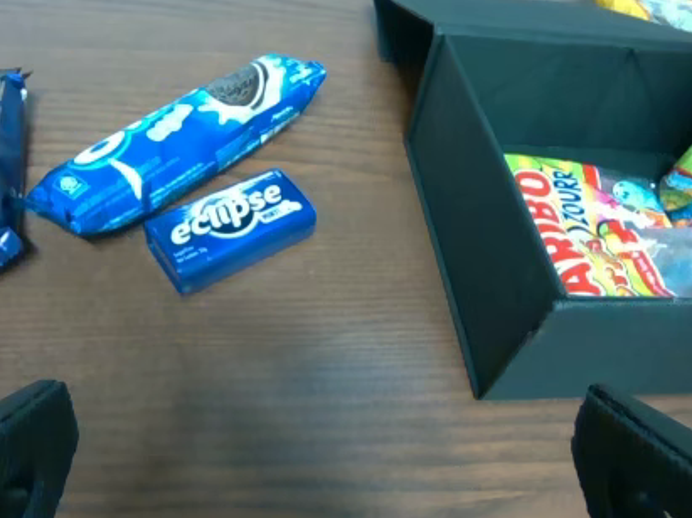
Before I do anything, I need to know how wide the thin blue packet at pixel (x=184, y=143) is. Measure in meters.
0.043m
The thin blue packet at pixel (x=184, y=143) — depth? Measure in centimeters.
28.1cm
